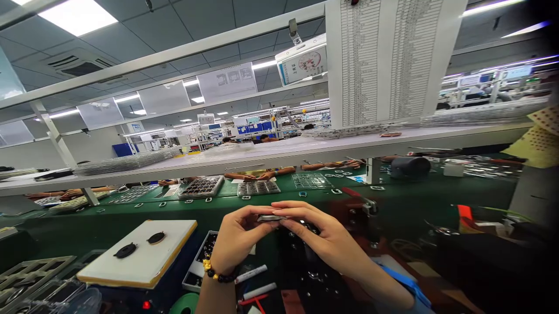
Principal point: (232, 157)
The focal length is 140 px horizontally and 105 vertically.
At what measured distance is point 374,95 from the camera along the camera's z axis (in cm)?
27.4

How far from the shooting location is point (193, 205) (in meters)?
0.860

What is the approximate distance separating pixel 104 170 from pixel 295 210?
0.698m

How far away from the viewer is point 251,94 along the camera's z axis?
0.753m

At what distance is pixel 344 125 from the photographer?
0.306m

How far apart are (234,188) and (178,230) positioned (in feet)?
2.131

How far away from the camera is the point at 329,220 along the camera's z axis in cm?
19.8

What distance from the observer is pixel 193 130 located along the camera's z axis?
361.2 cm

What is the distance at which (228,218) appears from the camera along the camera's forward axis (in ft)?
0.771

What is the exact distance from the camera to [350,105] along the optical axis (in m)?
0.284

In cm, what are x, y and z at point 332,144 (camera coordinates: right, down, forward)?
(29.4, -4.9, 39.9)

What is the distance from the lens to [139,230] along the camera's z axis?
471 millimetres

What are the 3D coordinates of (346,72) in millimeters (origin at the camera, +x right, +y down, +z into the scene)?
(224, -219, 265)

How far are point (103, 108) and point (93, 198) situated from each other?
100.0 centimetres

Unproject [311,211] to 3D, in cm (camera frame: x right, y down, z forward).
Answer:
(12.2, 11.2, 20.8)
